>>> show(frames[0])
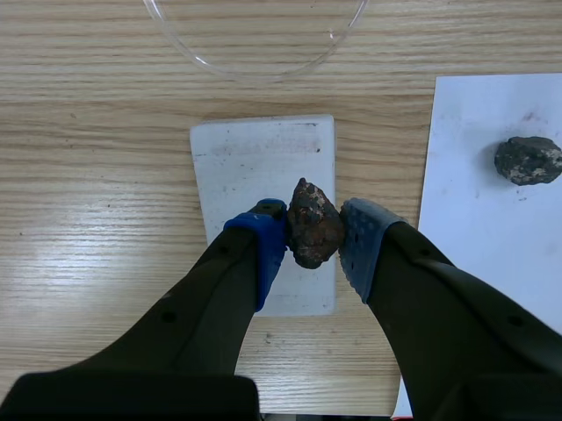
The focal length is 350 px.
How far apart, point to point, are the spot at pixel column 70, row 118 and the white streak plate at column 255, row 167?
roughly 8.9 centimeters

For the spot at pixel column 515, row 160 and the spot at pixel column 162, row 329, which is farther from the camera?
The spot at pixel column 515, row 160 is more distant.

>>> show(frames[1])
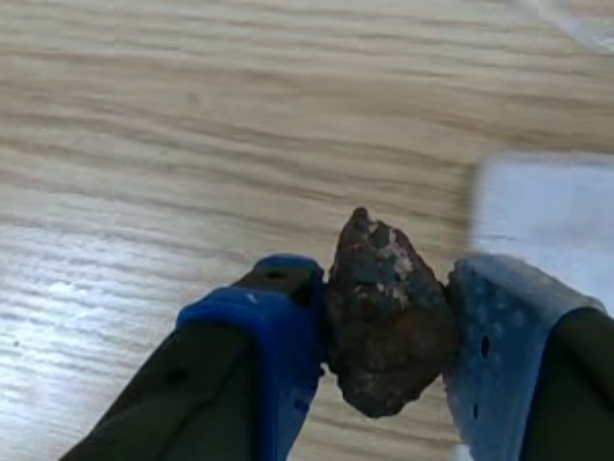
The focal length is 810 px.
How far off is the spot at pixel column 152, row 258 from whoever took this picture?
I'd say 16.7 centimeters.

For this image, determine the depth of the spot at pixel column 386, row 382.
That's 12.8 centimeters.

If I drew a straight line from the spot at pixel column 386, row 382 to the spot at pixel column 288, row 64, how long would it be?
Around 6.0 centimeters, point to point.

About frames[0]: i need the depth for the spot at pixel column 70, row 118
Approximately 15.6 centimeters.

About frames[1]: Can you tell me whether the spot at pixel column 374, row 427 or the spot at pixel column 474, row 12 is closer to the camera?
Looks like the spot at pixel column 474, row 12.

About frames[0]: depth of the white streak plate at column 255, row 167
Maybe 14.6 centimeters.

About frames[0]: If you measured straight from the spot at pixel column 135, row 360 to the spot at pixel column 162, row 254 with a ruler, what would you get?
Roughly 12.1 centimeters in a straight line.

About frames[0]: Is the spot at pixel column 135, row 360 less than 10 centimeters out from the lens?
yes

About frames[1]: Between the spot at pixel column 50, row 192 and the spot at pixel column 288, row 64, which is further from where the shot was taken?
It would be the spot at pixel column 50, row 192.

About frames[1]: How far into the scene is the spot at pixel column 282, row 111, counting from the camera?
15.0 centimeters from the camera.

